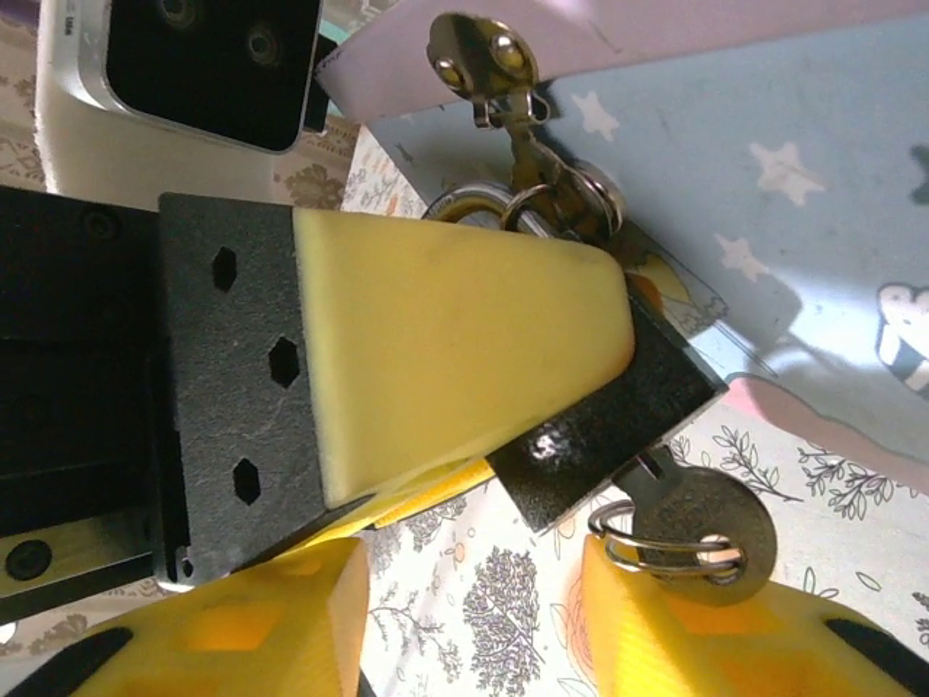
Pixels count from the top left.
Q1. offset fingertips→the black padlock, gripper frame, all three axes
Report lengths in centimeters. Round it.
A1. 2 cm right, 3 cm up and 1 cm back in the gripper frame.

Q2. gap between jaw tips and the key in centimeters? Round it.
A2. Close to 4 cm.

